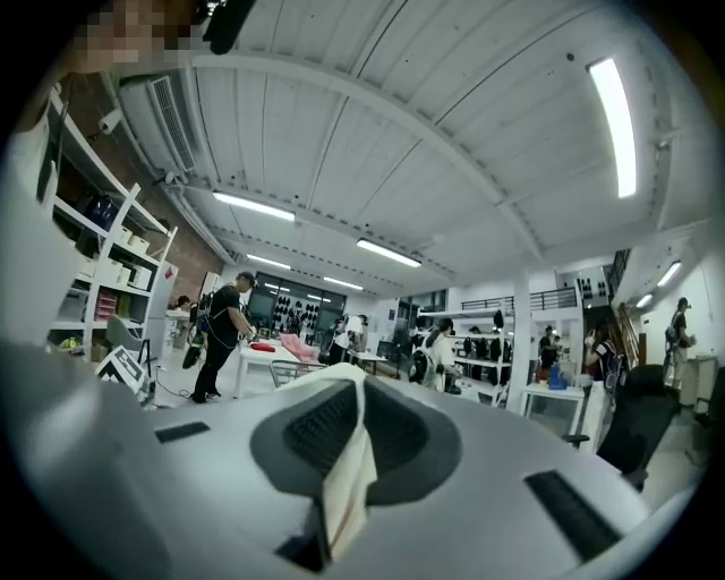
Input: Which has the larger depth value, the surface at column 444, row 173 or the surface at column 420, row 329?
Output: The surface at column 420, row 329.
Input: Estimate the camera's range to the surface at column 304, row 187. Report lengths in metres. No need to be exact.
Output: 2.0 meters.
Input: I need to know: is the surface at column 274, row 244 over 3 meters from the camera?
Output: Yep.
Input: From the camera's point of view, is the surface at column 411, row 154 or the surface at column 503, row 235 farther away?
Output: The surface at column 503, row 235.
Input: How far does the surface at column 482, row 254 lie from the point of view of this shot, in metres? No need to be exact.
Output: 2.8 meters.
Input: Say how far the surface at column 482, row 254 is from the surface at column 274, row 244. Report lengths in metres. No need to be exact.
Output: 4.7 meters.
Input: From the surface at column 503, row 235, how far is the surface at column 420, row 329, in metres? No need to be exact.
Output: 2.6 meters.
